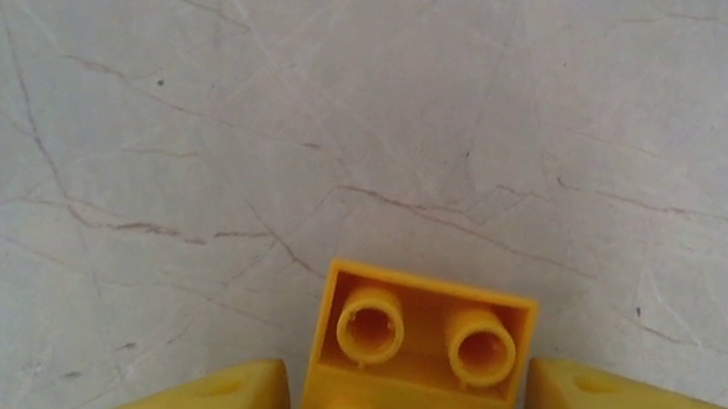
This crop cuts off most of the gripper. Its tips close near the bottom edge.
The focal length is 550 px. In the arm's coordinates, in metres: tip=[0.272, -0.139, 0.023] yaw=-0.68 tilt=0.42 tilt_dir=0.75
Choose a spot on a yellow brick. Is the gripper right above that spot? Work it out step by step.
Yellow brick: pixel (416, 334)
Spot straight below the gripper: (405, 389)
Error right in the picture: about 0.001 m
Error up in the picture: about 0.011 m
Picture right, in the arm's axes = (cos(yaw), sin(yaw)) = (cos(-0.68), sin(-0.68)) = (0.778, -0.629)
Picture up, in the arm's axes = (-sin(yaw), cos(yaw)) = (0.629, 0.778)
Move = error right * picture right + error up * picture up = 0.001 * (0.778, -0.629) + 0.011 * (0.629, 0.778) = (0.008, 0.008) m
Goal = tip + move = (0.272, -0.139) + (0.008, 0.008) = (0.280, -0.131) m
Distance to move = sqrt(0.008^2 + 0.008^2) = 0.011 m
Lined up (within 0.02 m)? 0.011 < 0.02, so yes
